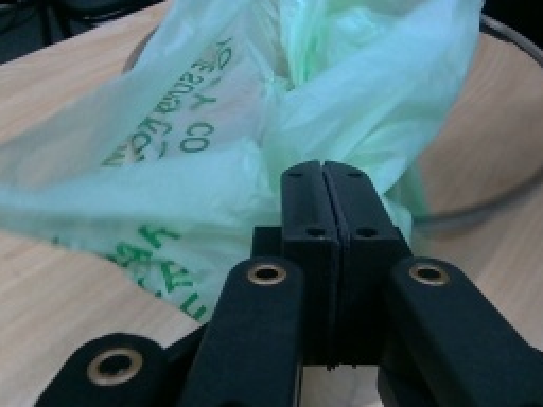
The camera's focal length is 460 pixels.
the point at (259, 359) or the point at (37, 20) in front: point at (259, 359)
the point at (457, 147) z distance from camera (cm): 38
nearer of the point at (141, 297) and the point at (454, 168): point at (141, 297)
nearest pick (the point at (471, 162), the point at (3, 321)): point at (3, 321)
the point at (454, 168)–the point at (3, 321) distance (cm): 33
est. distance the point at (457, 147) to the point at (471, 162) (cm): 2
